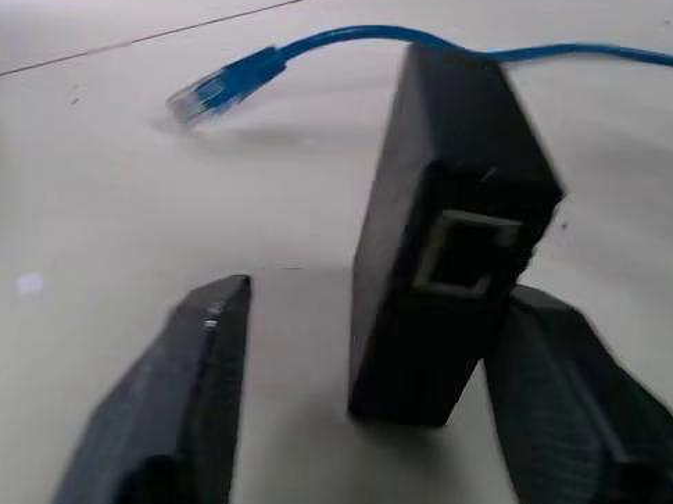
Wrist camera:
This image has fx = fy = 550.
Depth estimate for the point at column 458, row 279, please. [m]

0.08

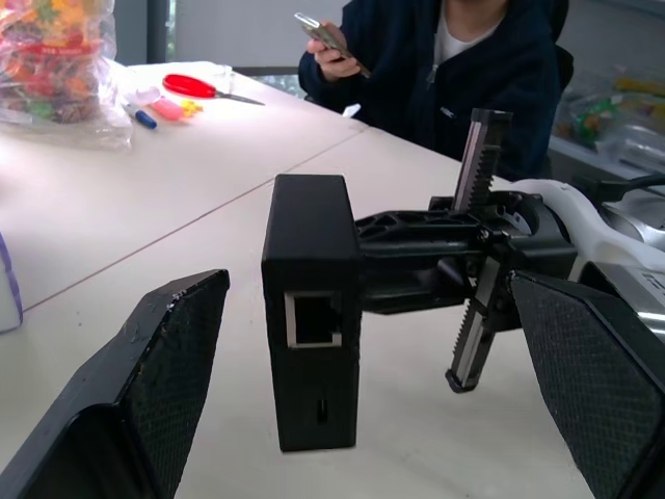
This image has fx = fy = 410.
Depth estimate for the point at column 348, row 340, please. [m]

0.10

